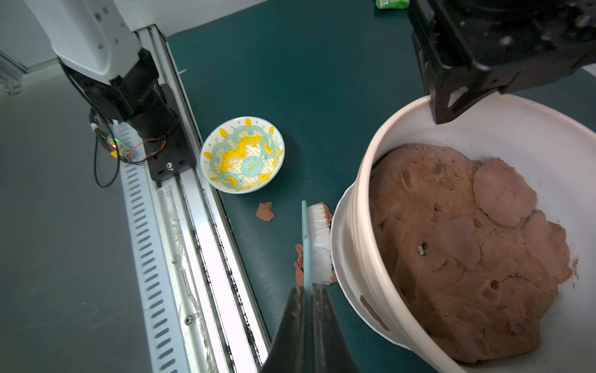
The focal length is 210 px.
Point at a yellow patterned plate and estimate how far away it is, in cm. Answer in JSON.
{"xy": [243, 152], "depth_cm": 37.0}
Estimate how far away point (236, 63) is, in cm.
47.6
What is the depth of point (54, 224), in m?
0.337
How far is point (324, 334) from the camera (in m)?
0.063
